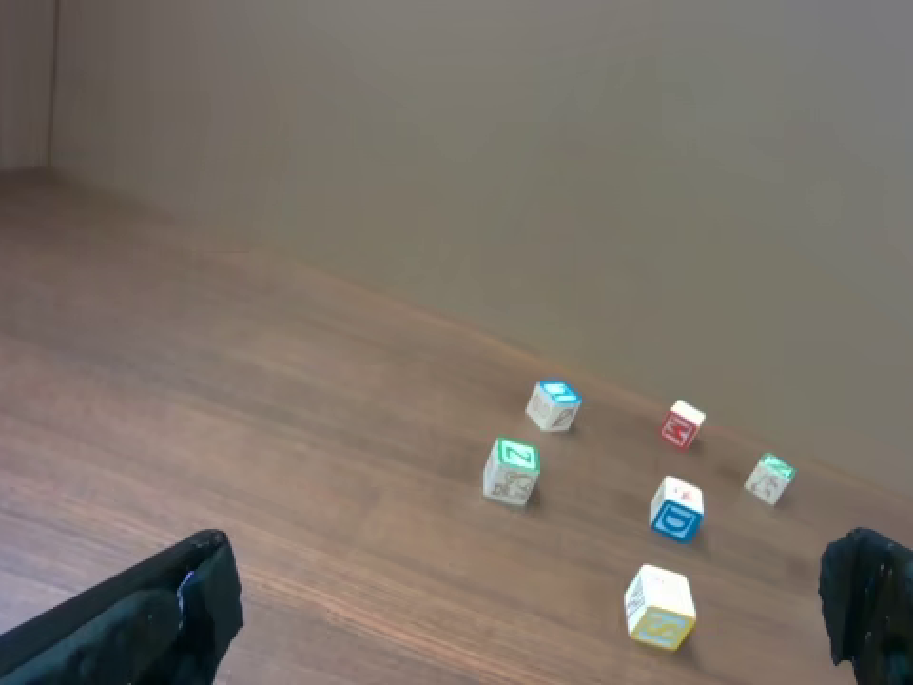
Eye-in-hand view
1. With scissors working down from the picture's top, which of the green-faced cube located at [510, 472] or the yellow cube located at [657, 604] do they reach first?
the green-faced cube
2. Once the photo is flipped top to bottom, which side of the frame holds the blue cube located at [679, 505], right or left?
right
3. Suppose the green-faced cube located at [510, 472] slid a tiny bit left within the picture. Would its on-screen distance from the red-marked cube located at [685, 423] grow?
yes
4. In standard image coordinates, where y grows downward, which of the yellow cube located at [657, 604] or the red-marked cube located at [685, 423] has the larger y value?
the yellow cube
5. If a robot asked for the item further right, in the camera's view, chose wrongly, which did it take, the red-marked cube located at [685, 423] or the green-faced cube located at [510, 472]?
the green-faced cube
